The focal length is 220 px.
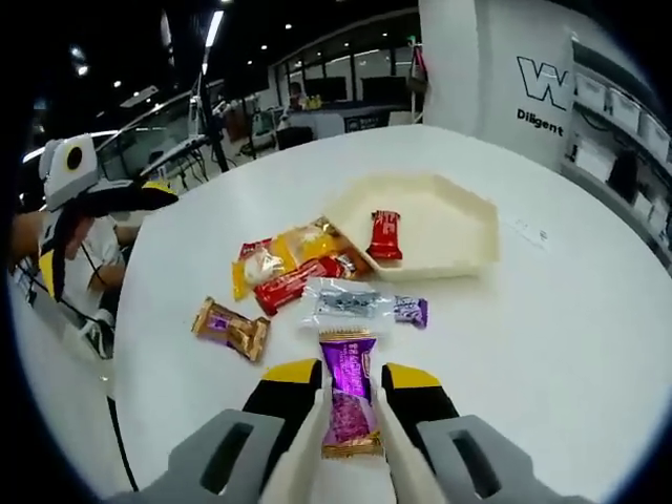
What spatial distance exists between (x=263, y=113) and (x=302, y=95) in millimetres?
2311

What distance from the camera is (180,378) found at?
14.1 cm

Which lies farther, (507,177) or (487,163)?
(487,163)

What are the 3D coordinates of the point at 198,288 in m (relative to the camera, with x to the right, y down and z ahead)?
(-0.181, 0.031, 0.224)

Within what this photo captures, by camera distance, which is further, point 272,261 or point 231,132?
point 231,132

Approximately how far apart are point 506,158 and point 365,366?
0.77 metres

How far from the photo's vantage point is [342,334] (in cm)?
15.6

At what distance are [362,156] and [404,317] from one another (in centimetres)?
44.1

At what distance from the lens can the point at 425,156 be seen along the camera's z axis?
0.48 m

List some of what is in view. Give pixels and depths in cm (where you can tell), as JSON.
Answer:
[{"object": "cream tray", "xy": [466, 227], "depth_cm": 25.4}, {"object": "tabletop", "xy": [567, 314]}]

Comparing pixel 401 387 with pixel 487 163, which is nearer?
pixel 401 387

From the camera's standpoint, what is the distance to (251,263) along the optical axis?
0.712 feet

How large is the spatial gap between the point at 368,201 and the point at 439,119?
2429 millimetres

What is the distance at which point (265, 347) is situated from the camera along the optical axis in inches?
6.65

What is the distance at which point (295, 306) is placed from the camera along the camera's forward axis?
0.20 m

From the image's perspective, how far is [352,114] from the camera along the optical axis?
1.83 m

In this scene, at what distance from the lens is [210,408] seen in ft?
0.41

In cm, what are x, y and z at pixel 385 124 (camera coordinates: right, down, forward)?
(40.2, -149.5, 205.1)
